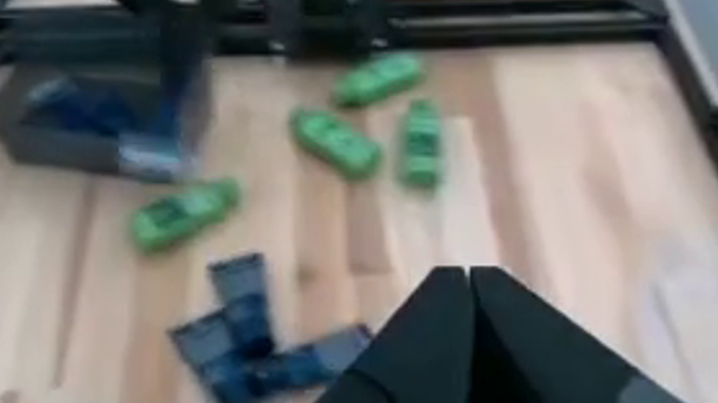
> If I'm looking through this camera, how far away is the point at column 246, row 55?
~90.6cm
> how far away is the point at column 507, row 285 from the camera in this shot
~9.6cm
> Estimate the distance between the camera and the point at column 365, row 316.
~69.5cm
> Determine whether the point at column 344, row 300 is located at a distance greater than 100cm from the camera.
no
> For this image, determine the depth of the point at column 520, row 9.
~94.3cm
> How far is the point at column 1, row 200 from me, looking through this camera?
~77.2cm
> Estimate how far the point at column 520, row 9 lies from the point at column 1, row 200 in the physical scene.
~58.0cm
